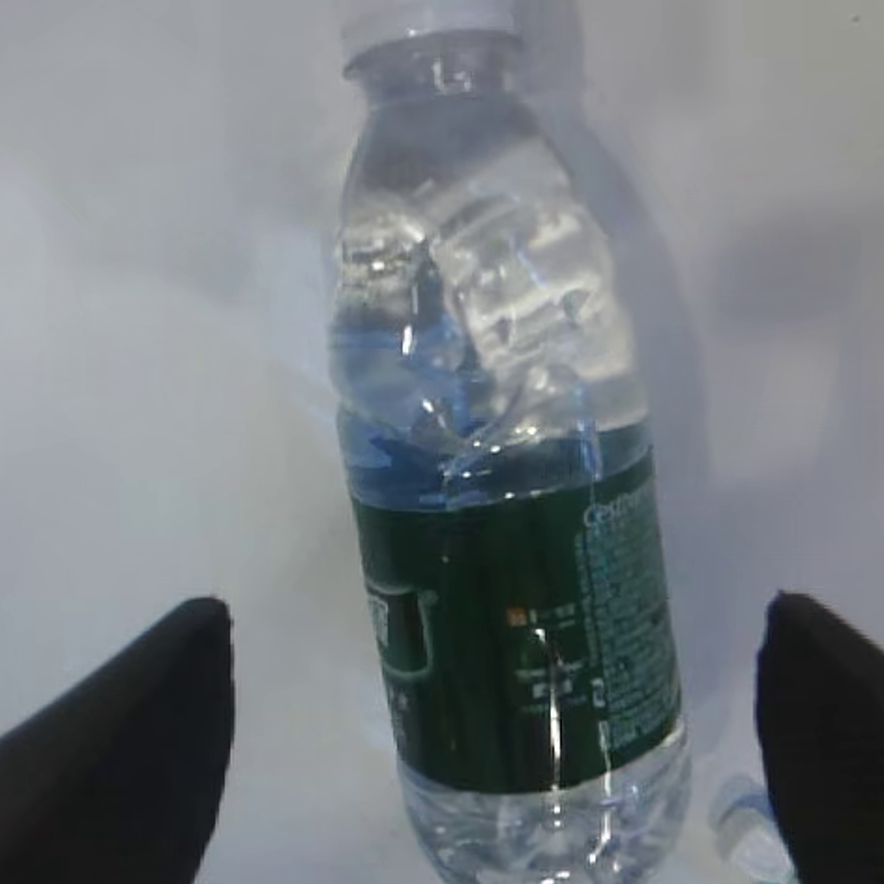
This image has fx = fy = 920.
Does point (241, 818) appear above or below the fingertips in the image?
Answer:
Below.
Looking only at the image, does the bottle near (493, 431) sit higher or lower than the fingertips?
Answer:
Higher.
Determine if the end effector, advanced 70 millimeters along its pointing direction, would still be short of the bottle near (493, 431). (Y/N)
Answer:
N.
